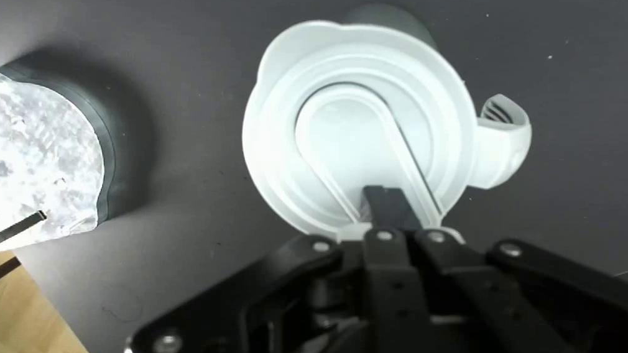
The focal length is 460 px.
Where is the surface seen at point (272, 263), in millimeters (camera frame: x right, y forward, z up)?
(-10, 113, -21)

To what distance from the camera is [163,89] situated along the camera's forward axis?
432 millimetres

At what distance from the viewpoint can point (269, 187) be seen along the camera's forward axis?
0.182 meters

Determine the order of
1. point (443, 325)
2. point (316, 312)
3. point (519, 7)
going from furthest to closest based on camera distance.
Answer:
point (519, 7), point (316, 312), point (443, 325)

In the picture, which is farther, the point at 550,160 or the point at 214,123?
the point at 214,123

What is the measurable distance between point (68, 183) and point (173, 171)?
0.112 m

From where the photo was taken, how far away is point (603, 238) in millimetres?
409

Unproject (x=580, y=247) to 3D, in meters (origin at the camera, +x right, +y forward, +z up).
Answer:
(0.238, 0.415, -0.063)

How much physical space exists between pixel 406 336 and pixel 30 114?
47.8 centimetres

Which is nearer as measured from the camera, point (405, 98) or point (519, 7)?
point (405, 98)

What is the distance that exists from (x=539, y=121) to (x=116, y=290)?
18.88 inches

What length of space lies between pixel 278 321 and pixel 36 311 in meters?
1.879

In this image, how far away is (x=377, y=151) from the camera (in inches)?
6.77

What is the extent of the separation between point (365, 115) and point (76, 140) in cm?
37.7

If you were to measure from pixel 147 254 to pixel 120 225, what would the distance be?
4.3 centimetres

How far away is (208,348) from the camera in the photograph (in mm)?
87

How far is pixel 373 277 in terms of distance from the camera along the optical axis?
0.334 ft

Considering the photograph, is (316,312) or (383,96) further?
(383,96)

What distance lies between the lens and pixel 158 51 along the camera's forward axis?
0.419 meters

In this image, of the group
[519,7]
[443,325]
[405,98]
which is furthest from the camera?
[519,7]

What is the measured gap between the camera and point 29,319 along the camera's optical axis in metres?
1.659

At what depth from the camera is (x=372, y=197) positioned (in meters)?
0.159

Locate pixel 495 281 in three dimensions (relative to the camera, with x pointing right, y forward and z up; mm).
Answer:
(40, 102, -23)
